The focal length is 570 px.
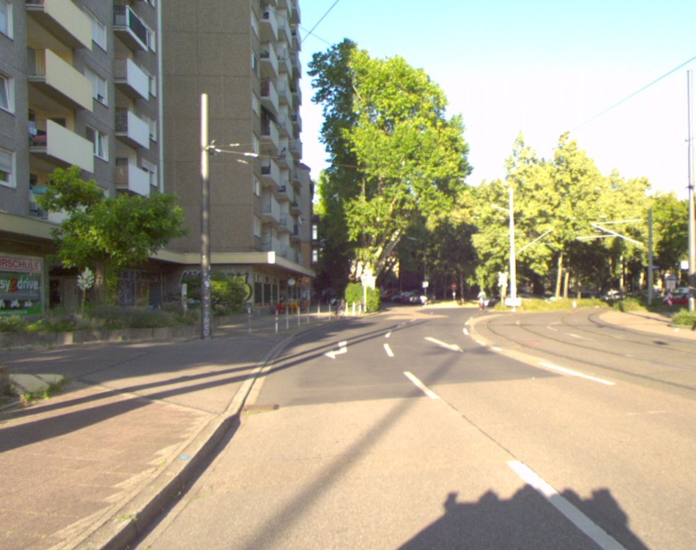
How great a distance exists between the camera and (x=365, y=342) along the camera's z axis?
1972cm

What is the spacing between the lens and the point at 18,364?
14051 millimetres

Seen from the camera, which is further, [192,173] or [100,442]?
[192,173]

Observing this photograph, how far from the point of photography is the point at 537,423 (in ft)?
22.5

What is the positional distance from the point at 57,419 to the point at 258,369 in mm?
6262

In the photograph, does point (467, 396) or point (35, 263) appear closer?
point (467, 396)

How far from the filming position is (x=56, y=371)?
41.9 ft

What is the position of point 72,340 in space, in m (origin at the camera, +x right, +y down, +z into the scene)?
(-7.32, 1.85, 17.18)

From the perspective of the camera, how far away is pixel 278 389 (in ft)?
35.6

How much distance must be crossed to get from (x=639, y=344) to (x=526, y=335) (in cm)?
453

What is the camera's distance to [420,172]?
50152mm

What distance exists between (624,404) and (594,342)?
9.72 m

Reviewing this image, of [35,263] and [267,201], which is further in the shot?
[267,201]

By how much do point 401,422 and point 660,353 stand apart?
9.46 metres

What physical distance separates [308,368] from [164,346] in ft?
21.6

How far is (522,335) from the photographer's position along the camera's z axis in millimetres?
20266

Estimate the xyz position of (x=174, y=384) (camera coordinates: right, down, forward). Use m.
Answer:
(-3.06, 2.04, 11.19)

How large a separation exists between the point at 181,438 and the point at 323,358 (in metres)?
8.84

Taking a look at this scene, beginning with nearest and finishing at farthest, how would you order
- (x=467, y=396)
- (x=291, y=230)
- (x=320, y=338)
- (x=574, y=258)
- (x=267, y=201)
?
(x=467, y=396) → (x=320, y=338) → (x=267, y=201) → (x=291, y=230) → (x=574, y=258)

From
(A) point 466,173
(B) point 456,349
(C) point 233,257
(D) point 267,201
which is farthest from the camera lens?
(A) point 466,173

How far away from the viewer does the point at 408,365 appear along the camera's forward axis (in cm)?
1319

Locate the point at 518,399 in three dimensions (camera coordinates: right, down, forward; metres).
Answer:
(2.71, 1.94, 8.50)

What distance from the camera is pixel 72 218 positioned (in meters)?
22.8
